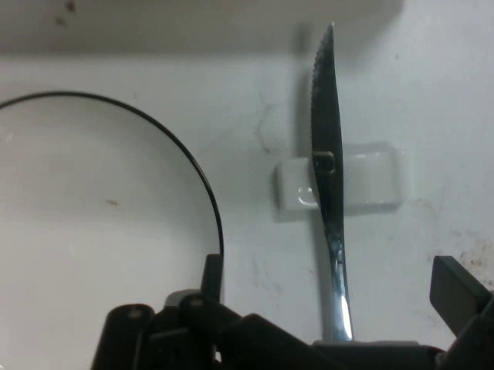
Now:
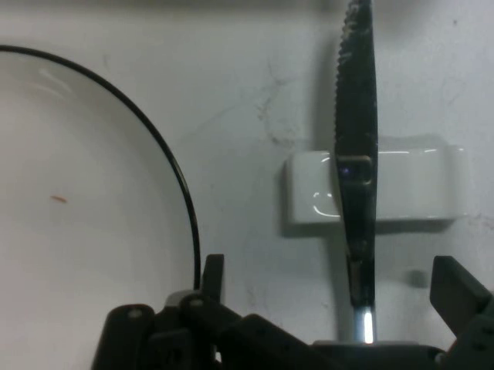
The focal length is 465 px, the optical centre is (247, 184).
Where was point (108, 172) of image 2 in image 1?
[143, 180]
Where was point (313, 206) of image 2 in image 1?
[298, 198]
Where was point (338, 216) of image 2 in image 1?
[317, 205]
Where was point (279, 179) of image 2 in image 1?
[272, 179]
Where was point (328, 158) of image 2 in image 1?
[308, 163]
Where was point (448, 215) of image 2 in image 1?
[394, 200]
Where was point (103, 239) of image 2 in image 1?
[142, 230]
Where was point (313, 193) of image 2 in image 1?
[298, 188]
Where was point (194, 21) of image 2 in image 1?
[202, 63]
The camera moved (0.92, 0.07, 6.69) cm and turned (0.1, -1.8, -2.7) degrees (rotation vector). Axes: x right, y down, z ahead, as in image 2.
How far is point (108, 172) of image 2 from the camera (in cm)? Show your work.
In image 1: (143, 180)
Lens distortion: small
Without the rotation = (143, 180) rotated by (-0.1, 1.8, 2.7) degrees = (159, 176)
Parallax in x = 159 − 108 = 51 px
Pixels from centre = 159 − 247 = -88 px
Depth = (focal length × move right − pixels from centre × move ahead) / parallax = (465 × 0.92 − (-88) × 6.69) / 51 = (427.8 − (-588.72)) / 51 = 1016.52 / 51 = 19.9 cm
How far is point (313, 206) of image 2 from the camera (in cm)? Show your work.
In image 1: (298, 198)
Lens distortion: small
Without the rotation = (298, 198) rotated by (-0.1, 1.8, 2.7) degrees = (312, 202)
Parallax in y = 202 − 206 = -4 px, too small to triangulate
Depth by eye ≈ 18.2 cm
